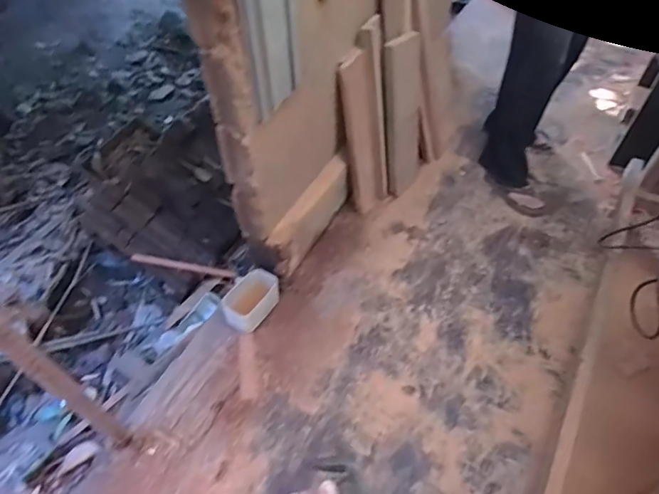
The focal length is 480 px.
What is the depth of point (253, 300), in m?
1.482
